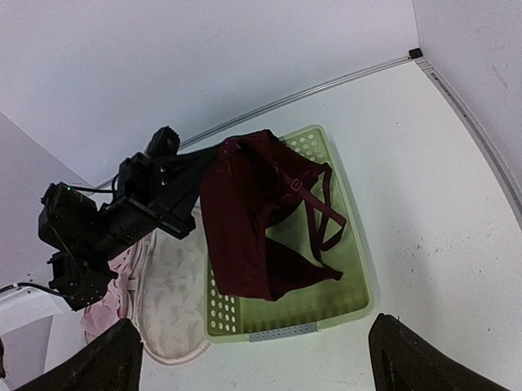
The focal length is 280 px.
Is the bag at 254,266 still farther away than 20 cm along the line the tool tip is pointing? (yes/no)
No

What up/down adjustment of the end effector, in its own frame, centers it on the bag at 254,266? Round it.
10 cm down

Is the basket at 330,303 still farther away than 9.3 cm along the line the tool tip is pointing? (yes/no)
Yes

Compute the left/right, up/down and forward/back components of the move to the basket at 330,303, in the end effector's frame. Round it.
10 cm right; 19 cm down; 19 cm forward

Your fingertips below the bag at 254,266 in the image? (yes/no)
Yes

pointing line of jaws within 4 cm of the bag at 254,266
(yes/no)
No

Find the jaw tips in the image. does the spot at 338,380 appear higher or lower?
Lower

